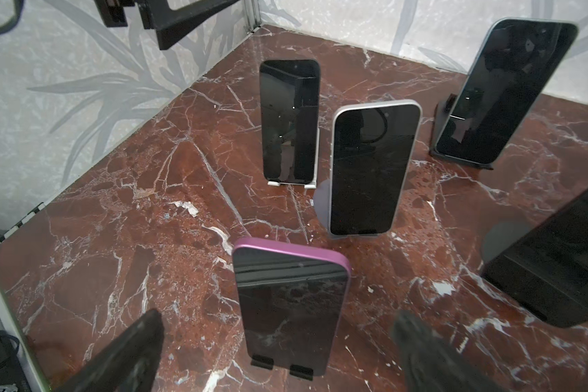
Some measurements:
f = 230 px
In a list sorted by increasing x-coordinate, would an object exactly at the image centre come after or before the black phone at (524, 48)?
before
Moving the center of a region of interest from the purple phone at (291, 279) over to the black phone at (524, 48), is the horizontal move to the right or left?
right
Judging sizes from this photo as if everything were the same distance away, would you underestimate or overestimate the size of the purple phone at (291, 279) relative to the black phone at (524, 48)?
overestimate
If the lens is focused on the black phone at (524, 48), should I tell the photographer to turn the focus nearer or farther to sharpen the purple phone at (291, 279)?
nearer
